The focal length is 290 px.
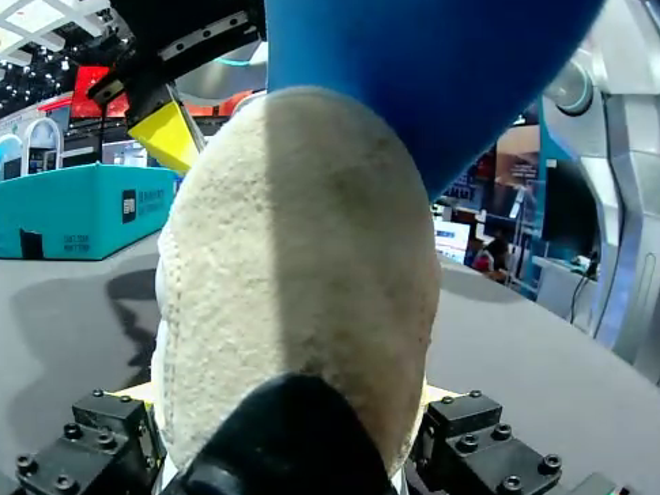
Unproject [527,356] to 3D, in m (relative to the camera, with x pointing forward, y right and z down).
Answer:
(0.187, 0.169, 0.085)

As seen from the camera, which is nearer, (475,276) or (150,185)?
(475,276)

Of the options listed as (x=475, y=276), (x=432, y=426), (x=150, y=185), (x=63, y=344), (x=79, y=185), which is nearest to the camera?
(x=432, y=426)

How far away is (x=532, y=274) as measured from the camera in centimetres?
189.2

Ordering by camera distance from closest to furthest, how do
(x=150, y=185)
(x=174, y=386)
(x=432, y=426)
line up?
1. (x=174, y=386)
2. (x=432, y=426)
3. (x=150, y=185)

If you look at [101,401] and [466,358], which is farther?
[466,358]

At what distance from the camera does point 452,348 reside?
0.653ft

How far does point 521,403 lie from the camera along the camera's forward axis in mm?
131

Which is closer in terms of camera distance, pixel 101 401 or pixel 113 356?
pixel 101 401

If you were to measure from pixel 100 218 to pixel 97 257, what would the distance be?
57mm

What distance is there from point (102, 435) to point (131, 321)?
0.16 meters

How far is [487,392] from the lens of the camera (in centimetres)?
14.5

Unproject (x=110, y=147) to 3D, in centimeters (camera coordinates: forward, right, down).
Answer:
(415.3, -413.2, -210.3)

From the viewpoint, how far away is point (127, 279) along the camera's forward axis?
264 mm

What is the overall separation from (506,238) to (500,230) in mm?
253

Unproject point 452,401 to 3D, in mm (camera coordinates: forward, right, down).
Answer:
(81, 43, 50)

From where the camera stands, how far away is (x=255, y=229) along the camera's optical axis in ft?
0.17

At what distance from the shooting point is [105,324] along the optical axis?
0.17 metres

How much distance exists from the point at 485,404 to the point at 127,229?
51.2 cm

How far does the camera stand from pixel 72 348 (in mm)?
127

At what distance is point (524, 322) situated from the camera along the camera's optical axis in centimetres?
25.6

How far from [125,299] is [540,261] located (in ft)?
4.29

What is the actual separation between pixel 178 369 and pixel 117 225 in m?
0.43
